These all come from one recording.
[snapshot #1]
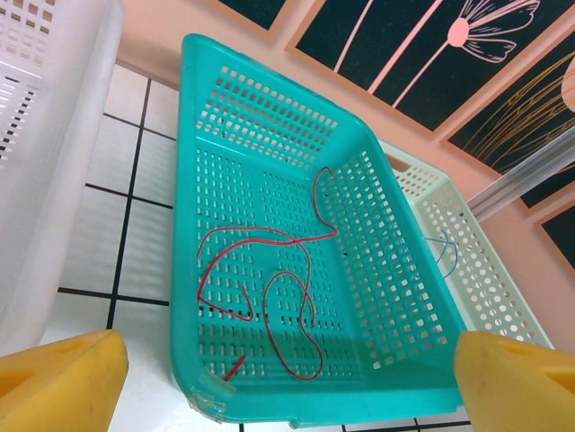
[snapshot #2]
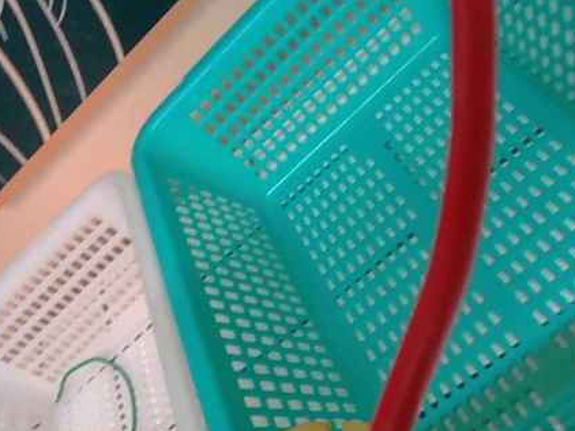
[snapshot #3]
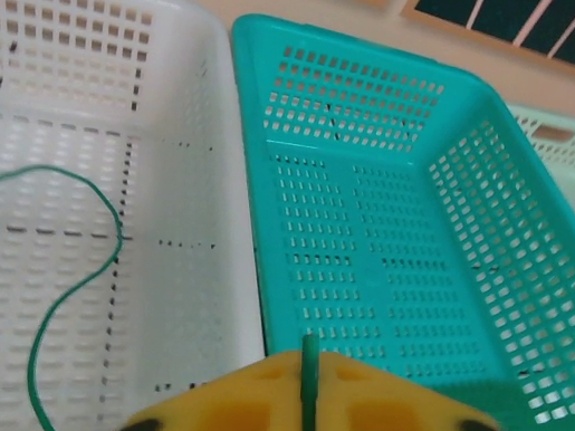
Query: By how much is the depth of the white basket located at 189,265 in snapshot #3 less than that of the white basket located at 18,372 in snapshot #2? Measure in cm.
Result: 23.3 cm
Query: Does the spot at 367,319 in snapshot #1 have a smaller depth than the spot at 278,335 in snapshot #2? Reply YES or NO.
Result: NO
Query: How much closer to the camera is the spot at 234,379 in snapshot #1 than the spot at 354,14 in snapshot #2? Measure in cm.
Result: 11.1 cm
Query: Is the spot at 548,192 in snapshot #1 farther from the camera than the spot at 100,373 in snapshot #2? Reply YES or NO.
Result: YES
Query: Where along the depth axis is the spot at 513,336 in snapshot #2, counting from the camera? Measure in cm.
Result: approx. 26.9 cm
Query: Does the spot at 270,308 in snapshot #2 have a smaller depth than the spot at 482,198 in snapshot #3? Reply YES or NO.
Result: YES
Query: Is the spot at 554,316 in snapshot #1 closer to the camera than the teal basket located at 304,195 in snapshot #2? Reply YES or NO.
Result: NO
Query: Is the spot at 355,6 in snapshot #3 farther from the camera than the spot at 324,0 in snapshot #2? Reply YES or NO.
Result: YES
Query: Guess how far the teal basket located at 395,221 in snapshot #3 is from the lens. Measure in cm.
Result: approx. 41.1 cm
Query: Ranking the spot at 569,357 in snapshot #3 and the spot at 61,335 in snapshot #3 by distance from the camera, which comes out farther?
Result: the spot at 569,357 in snapshot #3
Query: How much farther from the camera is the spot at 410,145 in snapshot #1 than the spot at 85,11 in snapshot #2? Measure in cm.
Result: 22.7 cm
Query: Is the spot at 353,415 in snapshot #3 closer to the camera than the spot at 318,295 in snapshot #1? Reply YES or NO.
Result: YES
